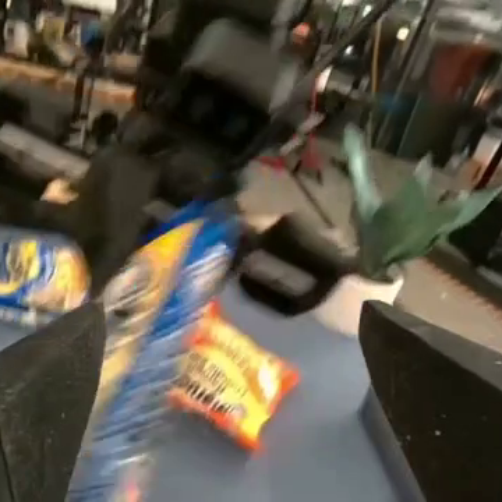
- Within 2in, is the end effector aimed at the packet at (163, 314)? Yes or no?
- Yes.
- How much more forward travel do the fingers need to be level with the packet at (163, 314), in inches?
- Still 0.5in.
